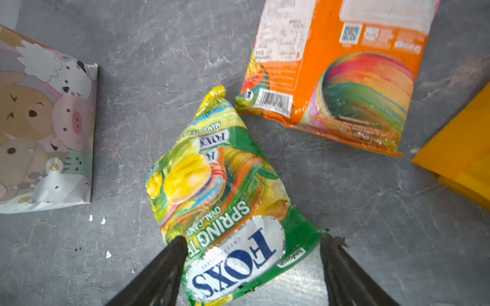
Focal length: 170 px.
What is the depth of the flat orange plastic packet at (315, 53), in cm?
12.5
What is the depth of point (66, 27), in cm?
34.2
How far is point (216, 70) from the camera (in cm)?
19.3
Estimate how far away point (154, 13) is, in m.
0.245
